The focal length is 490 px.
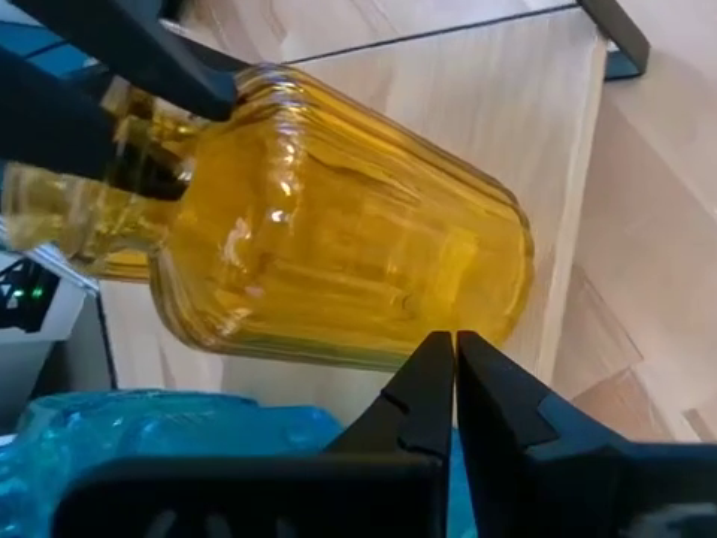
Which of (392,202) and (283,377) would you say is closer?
(392,202)

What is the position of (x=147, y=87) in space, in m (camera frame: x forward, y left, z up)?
(0.079, 0.033, 0.028)

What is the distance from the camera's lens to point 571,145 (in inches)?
5.75

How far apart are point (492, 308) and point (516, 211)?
3.3 centimetres

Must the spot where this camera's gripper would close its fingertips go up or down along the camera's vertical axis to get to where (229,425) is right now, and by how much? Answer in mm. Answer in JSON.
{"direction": "down", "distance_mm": 43}

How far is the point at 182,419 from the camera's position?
0.198 meters

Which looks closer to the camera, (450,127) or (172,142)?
(172,142)

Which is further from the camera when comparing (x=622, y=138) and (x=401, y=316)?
(x=622, y=138)

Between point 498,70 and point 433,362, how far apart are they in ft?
0.407

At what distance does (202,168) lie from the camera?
3.42 inches

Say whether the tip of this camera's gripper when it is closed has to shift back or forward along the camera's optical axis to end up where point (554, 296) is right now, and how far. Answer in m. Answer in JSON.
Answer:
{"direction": "forward", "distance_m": 0.044}

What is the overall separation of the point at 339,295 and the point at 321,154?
28 mm

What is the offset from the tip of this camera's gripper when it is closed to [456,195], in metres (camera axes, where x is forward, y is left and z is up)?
(0.014, -0.004, 0.037)

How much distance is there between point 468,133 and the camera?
6.89 inches

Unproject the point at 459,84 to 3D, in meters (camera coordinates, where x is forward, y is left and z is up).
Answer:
(0.179, -0.038, 0.069)

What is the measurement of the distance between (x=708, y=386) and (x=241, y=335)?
0.154 m

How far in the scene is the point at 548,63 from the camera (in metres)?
0.152

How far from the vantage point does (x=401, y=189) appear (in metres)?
0.107

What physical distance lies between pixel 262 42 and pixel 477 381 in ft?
1.167

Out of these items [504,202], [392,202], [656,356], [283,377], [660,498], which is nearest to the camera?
[660,498]

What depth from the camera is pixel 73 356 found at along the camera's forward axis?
351.8cm

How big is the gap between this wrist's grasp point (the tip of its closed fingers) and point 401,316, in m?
0.014

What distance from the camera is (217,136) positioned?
0.286 feet

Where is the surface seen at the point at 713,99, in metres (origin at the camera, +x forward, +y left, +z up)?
(0.154, -0.121, 0.058)

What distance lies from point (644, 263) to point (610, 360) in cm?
3.9

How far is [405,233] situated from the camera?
10.8cm

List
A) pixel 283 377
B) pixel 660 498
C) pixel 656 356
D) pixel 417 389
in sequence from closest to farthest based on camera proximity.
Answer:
1. pixel 660 498
2. pixel 417 389
3. pixel 656 356
4. pixel 283 377
